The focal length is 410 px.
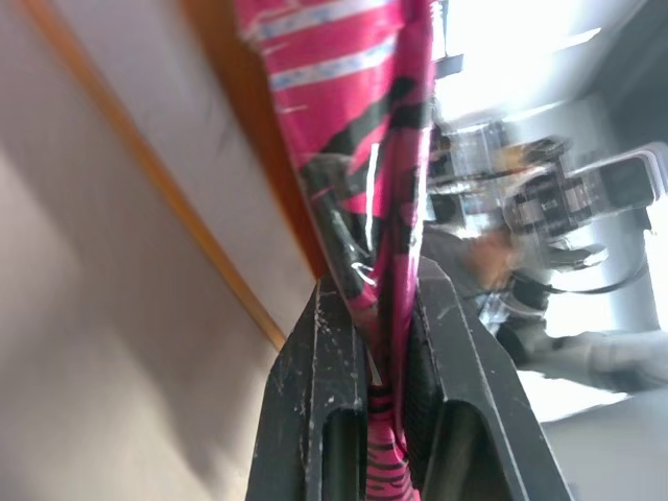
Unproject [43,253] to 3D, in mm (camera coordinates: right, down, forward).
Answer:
(-50, 0, 70)

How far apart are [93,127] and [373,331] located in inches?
2.66

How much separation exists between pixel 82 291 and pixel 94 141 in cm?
3.0

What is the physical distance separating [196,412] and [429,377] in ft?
0.19

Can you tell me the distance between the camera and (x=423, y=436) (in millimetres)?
64

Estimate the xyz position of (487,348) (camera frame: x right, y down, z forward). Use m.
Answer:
(0.024, 0.015, 0.064)

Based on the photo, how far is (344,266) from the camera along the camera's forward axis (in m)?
0.06

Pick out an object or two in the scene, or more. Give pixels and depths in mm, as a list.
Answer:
- pink plastic-wrapped cover (391, 313): 65 mm

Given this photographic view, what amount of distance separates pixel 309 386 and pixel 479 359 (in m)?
0.03

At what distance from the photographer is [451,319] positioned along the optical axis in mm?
67

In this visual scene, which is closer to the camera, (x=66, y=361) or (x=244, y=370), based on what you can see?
(x=66, y=361)

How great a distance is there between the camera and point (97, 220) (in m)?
0.08

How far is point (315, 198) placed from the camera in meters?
0.06

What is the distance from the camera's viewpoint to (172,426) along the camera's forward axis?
88 millimetres

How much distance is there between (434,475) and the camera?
65 millimetres

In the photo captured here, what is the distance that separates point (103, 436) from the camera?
74mm

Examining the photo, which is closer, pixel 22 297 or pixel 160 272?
pixel 22 297
